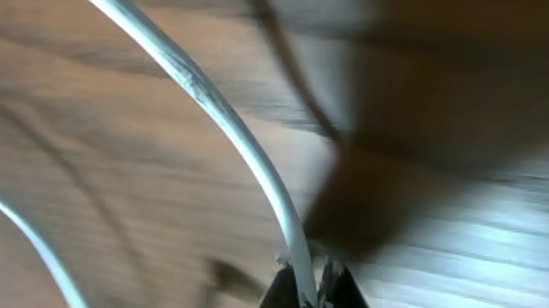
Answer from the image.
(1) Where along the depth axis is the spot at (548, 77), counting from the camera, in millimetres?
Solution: 61 millimetres.
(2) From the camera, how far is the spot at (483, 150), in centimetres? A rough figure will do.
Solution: 7 centimetres.
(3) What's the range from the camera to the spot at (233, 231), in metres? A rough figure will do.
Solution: 0.10 metres.
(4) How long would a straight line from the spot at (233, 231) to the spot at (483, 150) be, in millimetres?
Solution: 53 millimetres.
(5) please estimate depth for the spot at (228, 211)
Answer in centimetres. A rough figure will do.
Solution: 10 centimetres.
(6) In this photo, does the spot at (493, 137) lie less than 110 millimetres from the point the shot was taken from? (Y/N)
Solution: Y.
